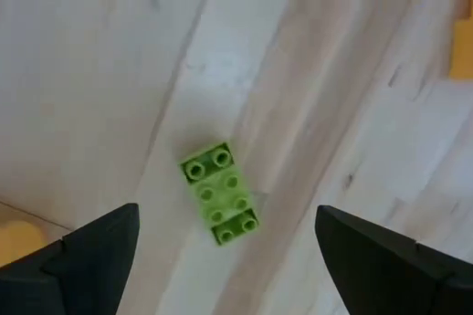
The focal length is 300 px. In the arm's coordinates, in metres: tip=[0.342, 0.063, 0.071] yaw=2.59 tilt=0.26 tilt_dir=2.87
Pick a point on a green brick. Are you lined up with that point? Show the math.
Green brick: at (220, 194)
Where the gripper would land: (192, 170)
Offset right in the picture ~ 0.017 m
Offset up in the picture ~ -0.016 m
Picture right, in the arm's axes = (cos(yaw), sin(yaw)) = (cos(2.59), sin(2.59)) = (-0.852, 0.524)
Picture up, in the arm's axes = (-sin(yaw), cos(yaw)) = (-0.524, -0.852)
Move = offset right * picture right + offset up * picture up = 0.017 * (-0.852, 0.524) + (-0.016) * (-0.524, -0.852) = (-0.006, 0.023) m
New position = tip + move = (0.342, 0.063) + (-0.006, 0.023) = (0.336, 0.086) m
Distance to move = sqrt((-0.006)**2 + 0.023**2) = 0.024 m
Lined up (within 0.02 m)? 0.024 >= 0.02, so no
